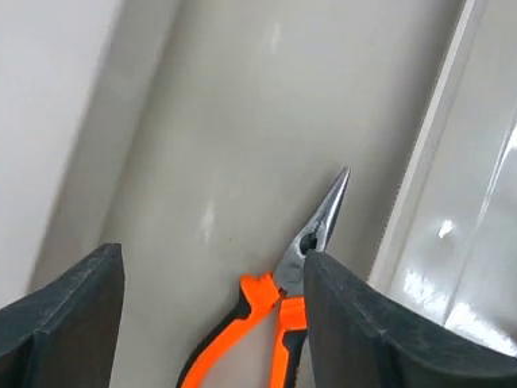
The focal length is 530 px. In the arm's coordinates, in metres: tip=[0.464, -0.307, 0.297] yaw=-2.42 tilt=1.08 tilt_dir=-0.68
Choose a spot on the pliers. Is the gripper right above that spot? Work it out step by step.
Pliers: pixel (265, 292)
Spot straight below the gripper: (287, 271)
Offset right in the picture: about -0.011 m
Offset up in the picture: about -0.010 m
Picture right, in the arm's axes = (cos(yaw), sin(yaw)) = (cos(-2.42), sin(-2.42)) = (-0.751, -0.661)
Picture up, in the arm's axes = (-sin(yaw), cos(yaw)) = (0.661, -0.751)
Move = offset right * picture right + offset up * picture up = -0.011 * (-0.751, -0.661) + (-0.010) * (0.661, -0.751) = (0.002, 0.015) m
Goal = tip + move = (0.464, -0.307) + (0.002, 0.015) = (0.466, -0.292) m
Length of the move = sqrt(0.002^2 + 0.015^2) = 0.015 m
Lined up (within 0.02 m)? 0.015 < 0.02, so yes
